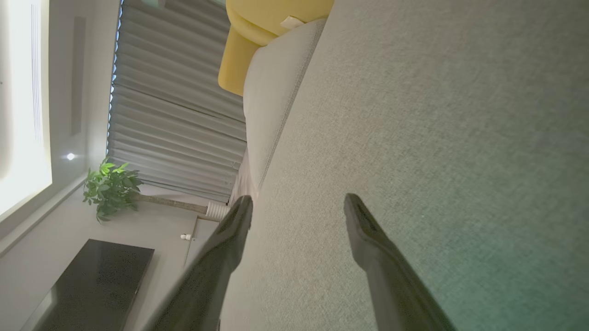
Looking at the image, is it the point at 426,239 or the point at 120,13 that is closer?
the point at 426,239

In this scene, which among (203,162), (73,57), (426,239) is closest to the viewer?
(426,239)

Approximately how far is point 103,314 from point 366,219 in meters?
2.90

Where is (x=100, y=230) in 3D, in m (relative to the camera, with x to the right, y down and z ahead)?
(-2.509, 0.609, 2.851)

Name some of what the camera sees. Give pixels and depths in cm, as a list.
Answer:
- dark tabletop [97, 280]: 224.5 cm
- potted plant [110, 188]: 296.1 cm

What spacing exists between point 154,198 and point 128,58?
2.02 metres

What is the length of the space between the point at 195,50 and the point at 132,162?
2.10 metres

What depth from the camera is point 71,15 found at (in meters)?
2.42

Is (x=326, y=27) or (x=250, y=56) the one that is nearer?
(x=326, y=27)

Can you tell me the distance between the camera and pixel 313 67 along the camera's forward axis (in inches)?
13.70

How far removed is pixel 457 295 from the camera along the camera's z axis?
107mm

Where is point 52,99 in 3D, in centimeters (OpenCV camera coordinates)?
(-287.0, -100.3, 253.5)

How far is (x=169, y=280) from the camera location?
2.67 m

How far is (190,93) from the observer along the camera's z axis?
3471 mm

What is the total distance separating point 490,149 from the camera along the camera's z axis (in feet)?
0.35

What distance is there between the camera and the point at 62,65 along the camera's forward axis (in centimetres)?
253.1

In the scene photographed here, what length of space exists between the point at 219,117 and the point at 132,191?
5.637 ft

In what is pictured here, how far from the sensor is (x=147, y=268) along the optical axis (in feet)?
8.53
